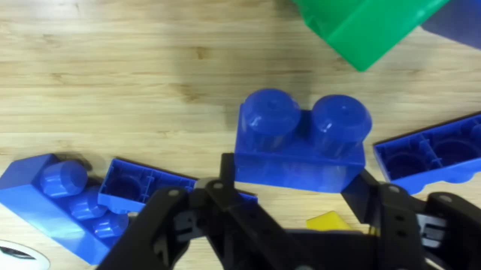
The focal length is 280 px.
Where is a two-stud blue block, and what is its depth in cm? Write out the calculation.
Pixel: (301, 146)
Edges: (237, 132), (363, 147)
Span in pixels = √((363 - 237)² + (147 - 132)²) = 127 px
Physical span ≈ 6.3 cm
Distance from the camera = focal length × physical span / span in pixels = 280 × 6.3 / 127 = 13.9 cm
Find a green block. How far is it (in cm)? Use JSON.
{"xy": [376, 34], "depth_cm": 8.8}
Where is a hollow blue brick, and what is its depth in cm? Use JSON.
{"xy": [432, 153], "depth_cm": 18.8}
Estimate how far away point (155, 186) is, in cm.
22.4
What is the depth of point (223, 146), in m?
0.213
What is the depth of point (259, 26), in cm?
15.0
